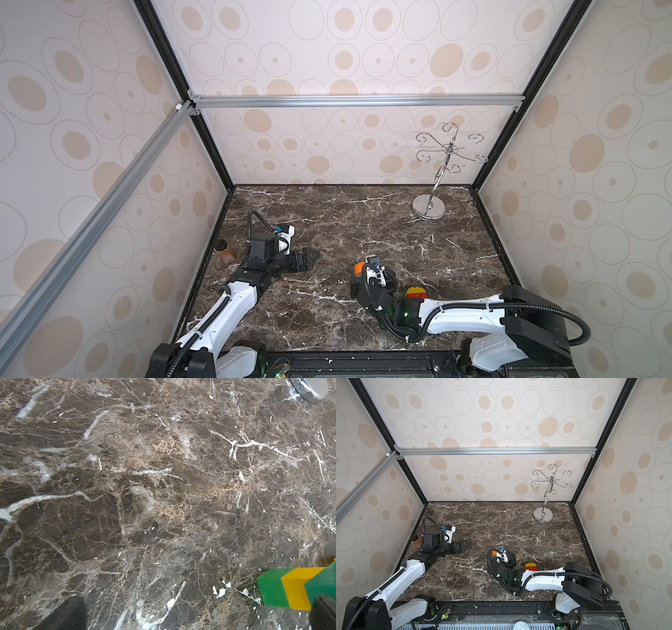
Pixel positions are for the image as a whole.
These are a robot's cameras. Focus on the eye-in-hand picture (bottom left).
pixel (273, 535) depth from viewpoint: 12.5 in
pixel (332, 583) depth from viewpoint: 7.5 in
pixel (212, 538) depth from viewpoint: 10.6 in
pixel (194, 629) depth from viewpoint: 9.3 in
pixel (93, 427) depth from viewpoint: 9.4 in
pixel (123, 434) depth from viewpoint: 9.9 in
